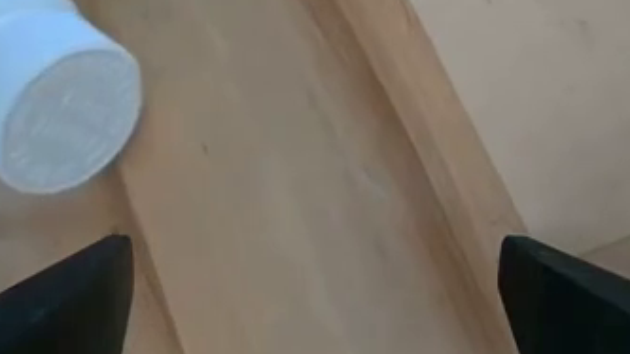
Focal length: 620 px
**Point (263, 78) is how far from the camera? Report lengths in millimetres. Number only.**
155

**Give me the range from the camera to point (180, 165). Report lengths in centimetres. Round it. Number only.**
17

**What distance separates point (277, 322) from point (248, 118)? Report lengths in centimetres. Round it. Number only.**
5

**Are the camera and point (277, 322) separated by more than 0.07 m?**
Yep.

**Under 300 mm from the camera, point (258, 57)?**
Yep.

